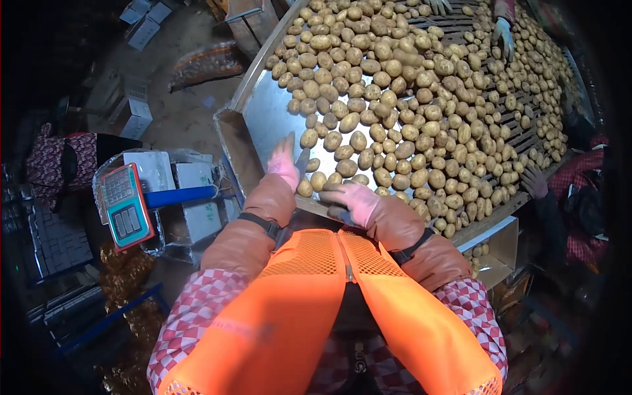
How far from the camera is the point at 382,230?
381 mm

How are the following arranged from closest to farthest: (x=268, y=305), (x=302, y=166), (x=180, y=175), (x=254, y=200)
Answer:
(x=268, y=305), (x=254, y=200), (x=302, y=166), (x=180, y=175)

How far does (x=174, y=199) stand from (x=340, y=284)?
0.84 meters

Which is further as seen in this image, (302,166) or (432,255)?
(302,166)

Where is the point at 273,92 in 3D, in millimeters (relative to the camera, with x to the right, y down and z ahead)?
(-108, -295, 552)

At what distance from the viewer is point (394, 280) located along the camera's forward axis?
0.24m

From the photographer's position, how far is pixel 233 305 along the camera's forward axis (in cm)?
18.9

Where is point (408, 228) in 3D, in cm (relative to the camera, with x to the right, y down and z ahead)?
(19.1, 7.3, 35.4)

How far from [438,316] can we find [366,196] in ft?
0.96

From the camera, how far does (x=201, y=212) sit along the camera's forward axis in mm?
945

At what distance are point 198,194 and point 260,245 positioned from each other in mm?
743

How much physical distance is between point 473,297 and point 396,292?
152 mm

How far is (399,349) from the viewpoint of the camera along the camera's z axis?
0.416ft

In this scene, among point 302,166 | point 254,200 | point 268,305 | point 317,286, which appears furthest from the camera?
point 302,166

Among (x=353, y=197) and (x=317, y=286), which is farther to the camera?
(x=353, y=197)

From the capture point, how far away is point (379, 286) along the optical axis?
0.718 ft

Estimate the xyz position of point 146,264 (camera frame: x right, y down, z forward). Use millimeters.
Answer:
(-1528, 688, 1345)

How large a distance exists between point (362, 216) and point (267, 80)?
0.48m

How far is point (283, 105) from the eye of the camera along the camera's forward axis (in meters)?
0.56

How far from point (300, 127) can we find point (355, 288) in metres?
0.46

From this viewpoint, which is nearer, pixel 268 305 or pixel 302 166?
pixel 268 305

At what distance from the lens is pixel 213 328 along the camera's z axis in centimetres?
14.9

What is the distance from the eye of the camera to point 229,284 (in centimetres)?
25.7
